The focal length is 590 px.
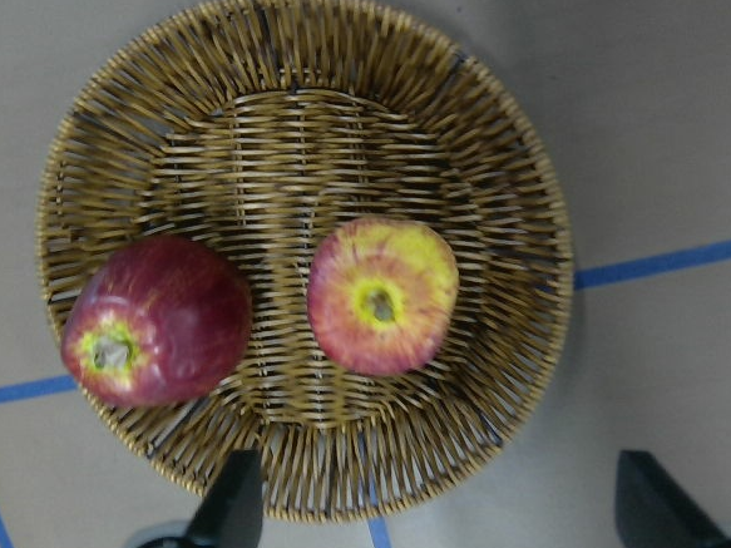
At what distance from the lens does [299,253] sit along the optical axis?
1.001ft

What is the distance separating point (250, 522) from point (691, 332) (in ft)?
0.858

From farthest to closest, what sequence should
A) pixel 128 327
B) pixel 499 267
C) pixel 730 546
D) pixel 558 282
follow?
pixel 499 267
pixel 558 282
pixel 128 327
pixel 730 546

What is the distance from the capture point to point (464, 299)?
0.301 m

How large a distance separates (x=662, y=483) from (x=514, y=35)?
22.4 cm

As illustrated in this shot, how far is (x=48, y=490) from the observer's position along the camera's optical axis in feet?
1.195

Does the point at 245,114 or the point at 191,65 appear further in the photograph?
the point at 245,114

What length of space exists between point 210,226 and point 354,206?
7.6 centimetres

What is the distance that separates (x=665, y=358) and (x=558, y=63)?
162 millimetres

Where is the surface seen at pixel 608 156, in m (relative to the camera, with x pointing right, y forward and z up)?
(0.119, 0.283, 0.058)

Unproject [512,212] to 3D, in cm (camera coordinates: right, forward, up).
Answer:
(6.9, 27.4, 2.9)

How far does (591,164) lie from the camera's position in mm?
285

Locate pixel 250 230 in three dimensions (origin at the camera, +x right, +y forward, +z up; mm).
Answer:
(-60, 306, 23)

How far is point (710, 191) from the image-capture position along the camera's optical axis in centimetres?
28.2

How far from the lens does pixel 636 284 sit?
0.975 feet

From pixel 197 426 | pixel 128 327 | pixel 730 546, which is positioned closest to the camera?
pixel 730 546

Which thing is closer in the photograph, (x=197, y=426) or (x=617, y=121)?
(x=617, y=121)

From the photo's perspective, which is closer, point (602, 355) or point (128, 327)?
point (128, 327)

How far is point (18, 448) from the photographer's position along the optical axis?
0.359 meters

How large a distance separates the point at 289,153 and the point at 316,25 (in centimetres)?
6.3

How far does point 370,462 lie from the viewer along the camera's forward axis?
1.022 ft

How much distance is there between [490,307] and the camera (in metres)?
0.298

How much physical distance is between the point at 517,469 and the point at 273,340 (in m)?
0.155
